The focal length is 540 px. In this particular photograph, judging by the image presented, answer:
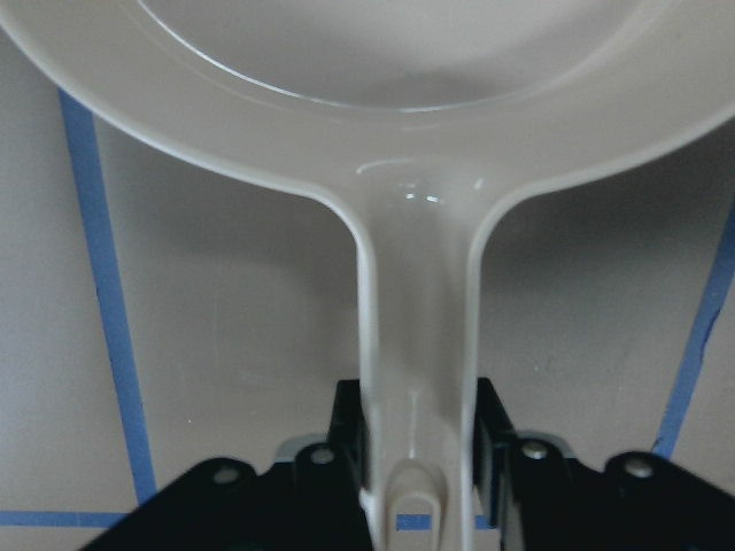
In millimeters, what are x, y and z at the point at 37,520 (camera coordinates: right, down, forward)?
(-161, 117, 253)

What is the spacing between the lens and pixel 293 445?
0.115 m

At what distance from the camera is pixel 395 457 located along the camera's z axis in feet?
0.528

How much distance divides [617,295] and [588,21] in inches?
4.06

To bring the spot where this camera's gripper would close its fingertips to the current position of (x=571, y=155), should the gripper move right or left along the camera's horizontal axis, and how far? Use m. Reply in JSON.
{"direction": "right", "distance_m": 0.041}

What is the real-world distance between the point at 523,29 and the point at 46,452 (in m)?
0.257

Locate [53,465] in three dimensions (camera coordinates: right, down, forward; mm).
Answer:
(-145, 86, 239)

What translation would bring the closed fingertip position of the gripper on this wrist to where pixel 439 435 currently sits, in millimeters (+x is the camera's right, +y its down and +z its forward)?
(7, 10, 3)

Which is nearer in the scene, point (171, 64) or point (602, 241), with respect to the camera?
point (171, 64)

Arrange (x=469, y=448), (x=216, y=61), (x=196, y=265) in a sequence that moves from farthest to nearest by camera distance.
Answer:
(x=196, y=265) → (x=216, y=61) → (x=469, y=448)

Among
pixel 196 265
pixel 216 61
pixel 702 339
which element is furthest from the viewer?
pixel 702 339

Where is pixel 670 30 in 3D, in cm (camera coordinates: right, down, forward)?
(8.9, -7.4, 16.2)

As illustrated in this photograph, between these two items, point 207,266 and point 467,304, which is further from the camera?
point 207,266

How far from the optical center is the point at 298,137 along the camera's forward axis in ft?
0.533

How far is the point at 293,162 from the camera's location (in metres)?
0.149

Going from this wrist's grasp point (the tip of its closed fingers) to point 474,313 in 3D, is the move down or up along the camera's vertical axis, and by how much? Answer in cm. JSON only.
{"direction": "up", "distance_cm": 2.7}

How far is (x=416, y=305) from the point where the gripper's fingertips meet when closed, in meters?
0.029

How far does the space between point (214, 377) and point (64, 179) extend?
0.307 feet

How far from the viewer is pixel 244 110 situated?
164mm

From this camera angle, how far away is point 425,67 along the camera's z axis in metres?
0.173

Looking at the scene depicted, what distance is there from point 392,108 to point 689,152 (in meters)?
0.108

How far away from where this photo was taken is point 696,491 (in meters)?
0.095

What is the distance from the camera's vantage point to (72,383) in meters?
0.222

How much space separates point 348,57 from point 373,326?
88 millimetres

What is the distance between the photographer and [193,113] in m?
0.149

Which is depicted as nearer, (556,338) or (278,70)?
(278,70)

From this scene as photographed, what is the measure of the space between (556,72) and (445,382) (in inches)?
4.19
